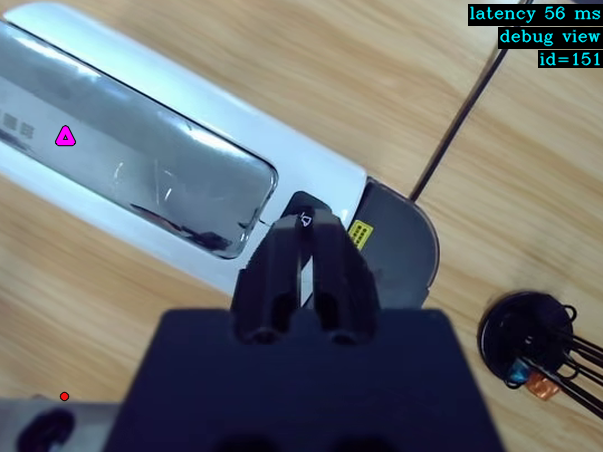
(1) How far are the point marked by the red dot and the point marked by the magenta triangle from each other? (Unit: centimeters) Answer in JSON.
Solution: {"answer_cm": 37.5}
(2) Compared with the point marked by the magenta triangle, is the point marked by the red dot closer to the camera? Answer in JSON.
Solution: {"answer": false}
